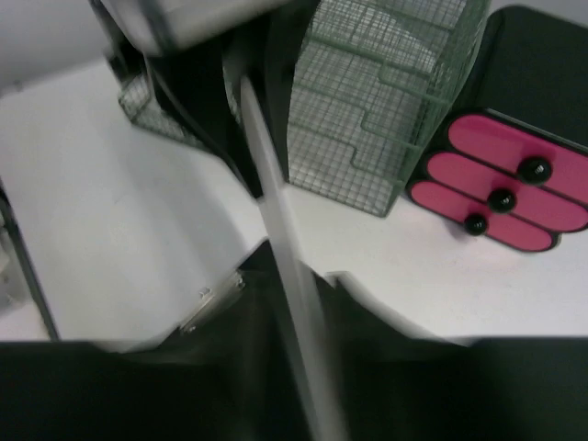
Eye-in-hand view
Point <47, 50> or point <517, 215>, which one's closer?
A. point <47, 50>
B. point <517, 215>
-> B
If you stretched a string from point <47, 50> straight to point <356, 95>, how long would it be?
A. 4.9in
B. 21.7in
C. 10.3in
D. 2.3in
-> B
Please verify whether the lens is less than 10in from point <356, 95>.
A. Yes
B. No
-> B
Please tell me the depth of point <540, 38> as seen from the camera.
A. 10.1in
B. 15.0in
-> B
